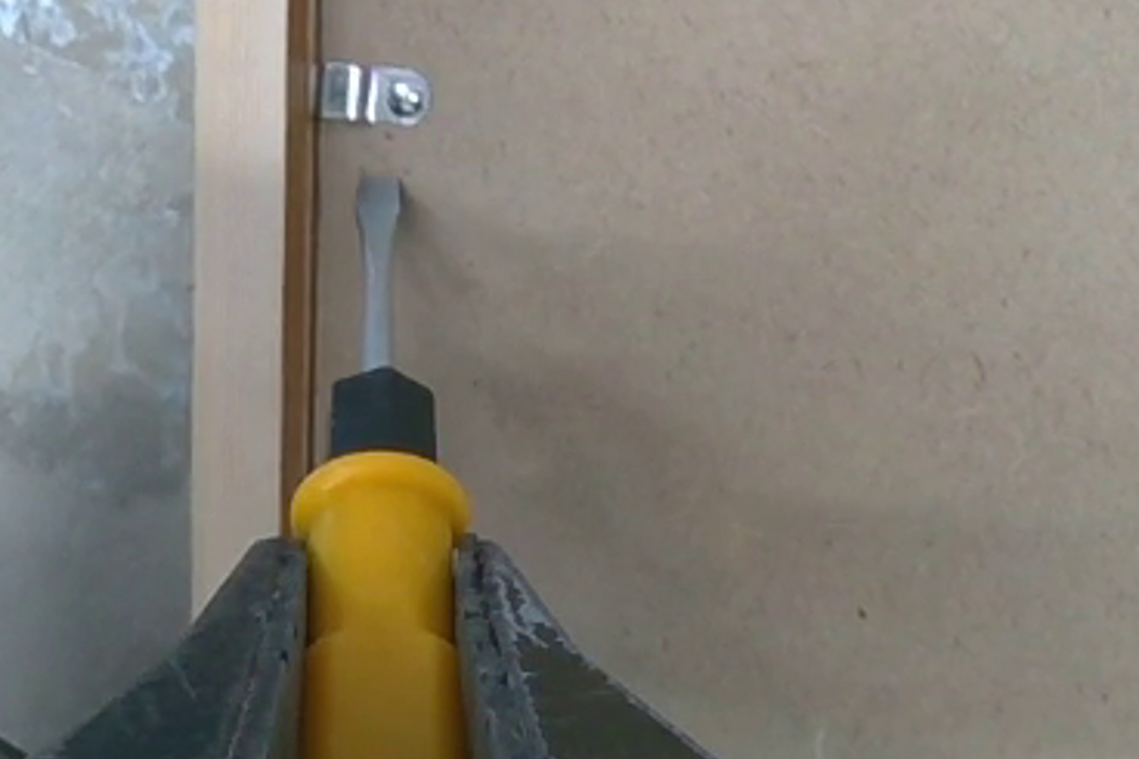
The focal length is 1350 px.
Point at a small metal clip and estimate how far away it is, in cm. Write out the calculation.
Location: (372, 94)
Opposite edges: (318, 90), (430, 99)
Span in pixels = √((430 - 318)² + (99 - 90)²) = 112 px
Physical span ≈ 1.6 cm
Depth = focal length × physical span / span in pixels = 1350 × 1.6 / 112 = 19.3 cm
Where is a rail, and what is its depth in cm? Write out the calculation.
Location: (249, 48)
Opposite edges: (195, 92), (312, 93)
Span in pixels = √((312 - 195)² + (93 - 92)²) = 117 px
Physical span ≈ 1.7 cm
Depth = focal length × physical span / span in pixels = 1350 × 1.7 / 117 = 19.6 cm
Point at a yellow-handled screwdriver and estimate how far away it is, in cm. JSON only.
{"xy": [382, 608], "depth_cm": 12.3}
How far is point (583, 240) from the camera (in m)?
0.184
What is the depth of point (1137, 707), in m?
0.165
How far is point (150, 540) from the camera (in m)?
0.224
